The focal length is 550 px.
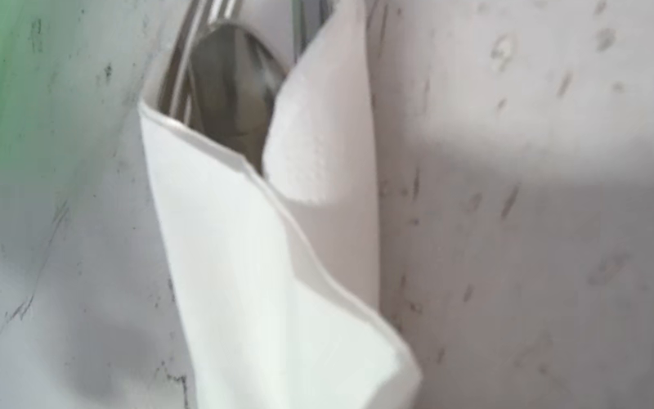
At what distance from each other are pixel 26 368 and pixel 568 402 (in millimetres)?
278

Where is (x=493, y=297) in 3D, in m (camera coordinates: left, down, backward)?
(-0.025, 0.013, -0.081)

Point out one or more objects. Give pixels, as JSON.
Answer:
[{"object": "half-rolled paper napkin", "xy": [275, 292]}]

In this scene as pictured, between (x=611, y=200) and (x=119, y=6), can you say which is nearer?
(x=611, y=200)

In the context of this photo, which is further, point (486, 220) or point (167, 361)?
point (167, 361)

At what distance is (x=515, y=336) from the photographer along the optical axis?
78 mm

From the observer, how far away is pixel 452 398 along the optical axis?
86 millimetres

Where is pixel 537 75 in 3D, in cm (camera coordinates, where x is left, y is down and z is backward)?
(-2.9, -1.6, -7.7)

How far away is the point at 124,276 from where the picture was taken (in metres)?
0.183

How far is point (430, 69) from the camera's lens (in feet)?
0.296

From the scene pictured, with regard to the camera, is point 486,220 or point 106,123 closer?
point 486,220

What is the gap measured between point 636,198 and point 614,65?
0.016 metres

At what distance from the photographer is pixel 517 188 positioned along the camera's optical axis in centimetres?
7.8

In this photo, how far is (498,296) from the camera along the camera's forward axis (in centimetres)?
8.0

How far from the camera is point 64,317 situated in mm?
230

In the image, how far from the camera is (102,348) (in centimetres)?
19.5

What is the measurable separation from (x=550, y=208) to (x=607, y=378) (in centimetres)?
2.2
